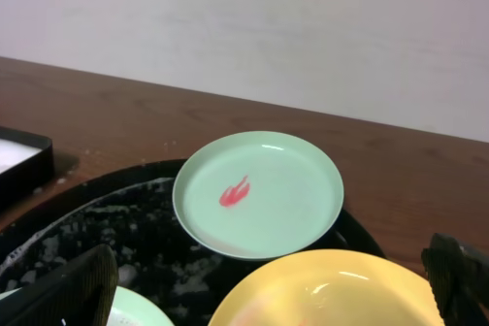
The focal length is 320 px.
Q: need width of the mint-green plate @ (259, 193)
In mm, please. No need to be exact. Digits only.
A: 182
Q: Along the viewing direction, how far away is the mint-green plate @ (259, 193)? In mm, please. No need to be exact. Digits only.
A: 360
